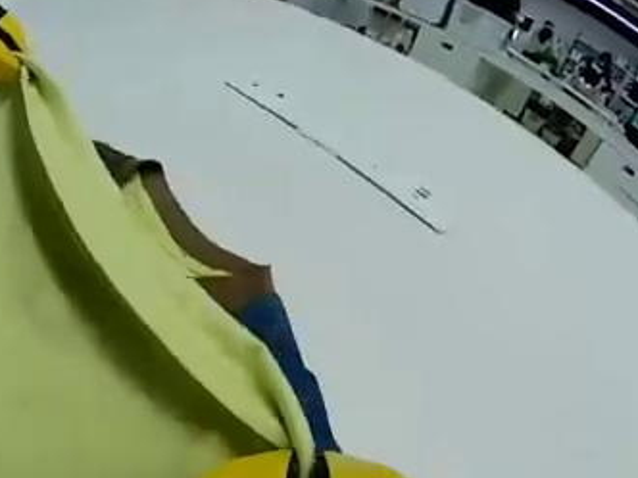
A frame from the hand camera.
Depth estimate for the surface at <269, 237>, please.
261 millimeters
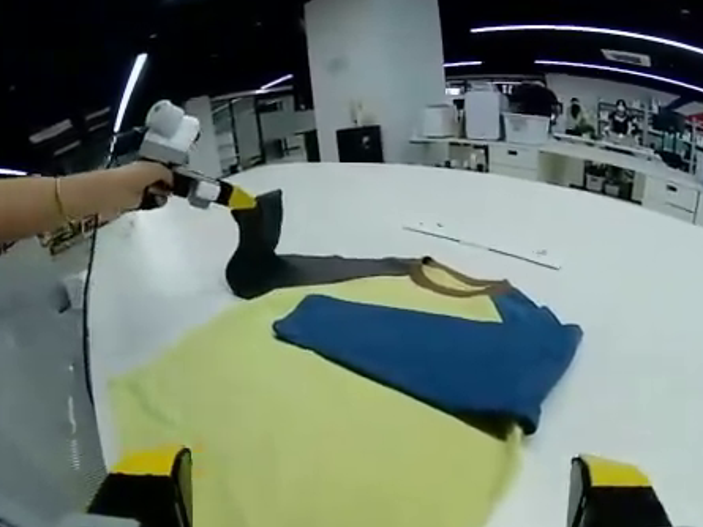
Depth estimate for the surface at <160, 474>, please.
72 millimeters
